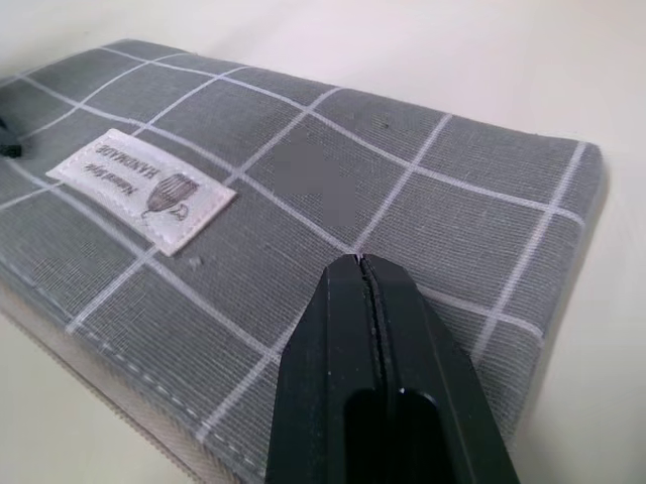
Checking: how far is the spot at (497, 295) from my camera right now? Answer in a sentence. In this image, the depth of the spot at (497, 295) is roughly 9.2 cm.
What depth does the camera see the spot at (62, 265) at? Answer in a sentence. From the lens, the spot at (62, 265) is about 10.5 cm away.
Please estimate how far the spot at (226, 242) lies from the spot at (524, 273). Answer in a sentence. Taking depth into account, the spot at (226, 242) and the spot at (524, 273) are 7.5 cm apart.
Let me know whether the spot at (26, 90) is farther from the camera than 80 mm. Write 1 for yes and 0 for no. 1
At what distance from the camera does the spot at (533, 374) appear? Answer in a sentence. The z-distance from the camera to the spot at (533, 374) is 8.2 cm.
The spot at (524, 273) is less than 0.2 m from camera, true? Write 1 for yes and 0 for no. 1
